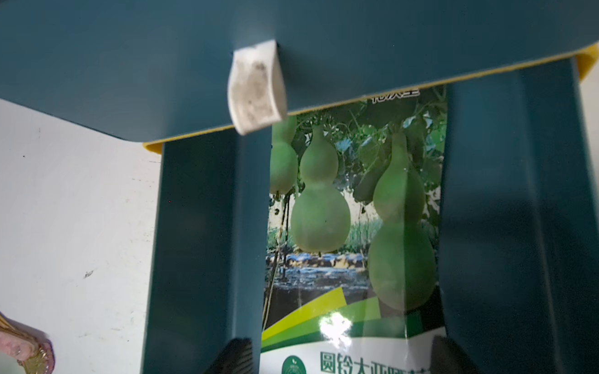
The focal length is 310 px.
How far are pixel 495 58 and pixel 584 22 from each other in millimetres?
20

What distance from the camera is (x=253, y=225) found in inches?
8.21

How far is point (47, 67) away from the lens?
0.088 meters

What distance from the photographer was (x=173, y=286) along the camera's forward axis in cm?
17.1

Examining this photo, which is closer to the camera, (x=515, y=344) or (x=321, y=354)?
(x=515, y=344)

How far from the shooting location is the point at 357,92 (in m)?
0.096

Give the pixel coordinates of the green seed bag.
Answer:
(353, 238)

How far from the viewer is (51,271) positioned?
0.974 ft

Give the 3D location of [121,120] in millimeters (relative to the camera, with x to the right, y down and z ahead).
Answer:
(-63, -23, 118)

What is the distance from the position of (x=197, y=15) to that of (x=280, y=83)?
0.022 metres

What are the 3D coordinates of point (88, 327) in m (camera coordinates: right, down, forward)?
(-0.162, 0.101, 0.263)

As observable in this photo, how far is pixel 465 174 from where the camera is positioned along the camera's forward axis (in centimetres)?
15.6

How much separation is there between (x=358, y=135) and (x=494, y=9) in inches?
4.01

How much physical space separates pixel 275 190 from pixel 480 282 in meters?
0.122

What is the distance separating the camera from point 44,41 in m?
0.078

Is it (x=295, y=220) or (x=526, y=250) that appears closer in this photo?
(x=526, y=250)

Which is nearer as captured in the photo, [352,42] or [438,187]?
[352,42]

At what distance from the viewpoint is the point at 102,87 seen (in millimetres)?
97
